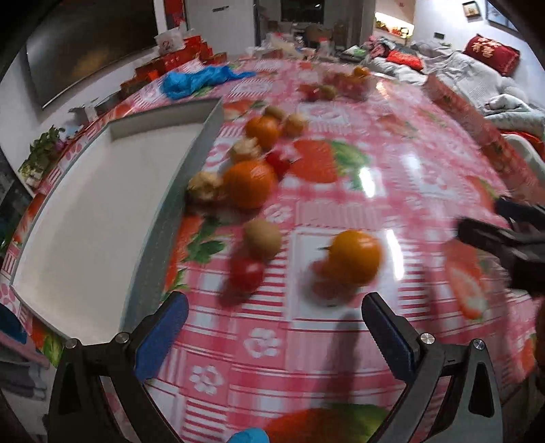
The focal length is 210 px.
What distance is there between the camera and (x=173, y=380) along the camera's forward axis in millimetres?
92

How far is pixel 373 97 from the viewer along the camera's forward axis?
331 mm

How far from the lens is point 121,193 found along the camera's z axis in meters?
0.18

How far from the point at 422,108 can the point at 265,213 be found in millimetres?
485

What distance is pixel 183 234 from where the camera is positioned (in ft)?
0.50

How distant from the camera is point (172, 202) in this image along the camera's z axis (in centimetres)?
14.0

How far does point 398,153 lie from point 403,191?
0.240 feet

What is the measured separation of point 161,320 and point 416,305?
0.506 feet

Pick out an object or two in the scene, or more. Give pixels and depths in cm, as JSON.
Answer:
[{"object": "white tray", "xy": [102, 204], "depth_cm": 16.9}, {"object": "brown kiwi", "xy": [264, 239], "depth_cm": 12.3}, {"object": "blue cloth", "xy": [201, 78], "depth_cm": 33.5}, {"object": "red tomato", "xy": [246, 273], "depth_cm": 11.6}]

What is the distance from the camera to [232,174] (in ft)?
0.47

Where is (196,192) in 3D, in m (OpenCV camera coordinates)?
(-0.060, -0.031, 0.151)

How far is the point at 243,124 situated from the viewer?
0.800 feet

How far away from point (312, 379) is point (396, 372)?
5.0 cm

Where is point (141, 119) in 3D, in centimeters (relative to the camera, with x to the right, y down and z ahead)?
(-20.5, -17.5, 24.1)

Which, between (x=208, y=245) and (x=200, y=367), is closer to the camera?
(x=200, y=367)

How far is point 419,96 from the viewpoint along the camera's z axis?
397 mm

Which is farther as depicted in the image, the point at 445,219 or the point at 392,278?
the point at 445,219

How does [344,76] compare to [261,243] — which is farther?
[344,76]
